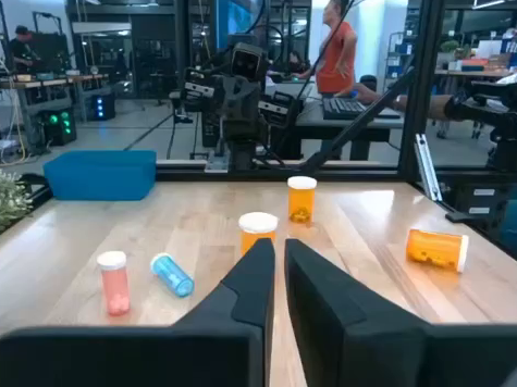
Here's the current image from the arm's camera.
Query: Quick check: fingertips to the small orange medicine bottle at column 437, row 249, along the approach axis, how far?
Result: Looks like 29.4 cm.
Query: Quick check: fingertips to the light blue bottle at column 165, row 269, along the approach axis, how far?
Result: Looks like 25.2 cm.
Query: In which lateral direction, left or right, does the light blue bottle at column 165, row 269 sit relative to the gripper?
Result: Left, as far as I can tell.
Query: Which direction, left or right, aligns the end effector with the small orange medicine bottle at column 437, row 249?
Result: Easy: right.
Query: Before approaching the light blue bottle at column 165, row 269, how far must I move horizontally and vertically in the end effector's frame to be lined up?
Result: The gripper should go 10.4 cm left and 16.2 cm down.
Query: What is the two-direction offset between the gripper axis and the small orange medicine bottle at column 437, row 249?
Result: Go 22.6 cm right and 16.0 cm down.
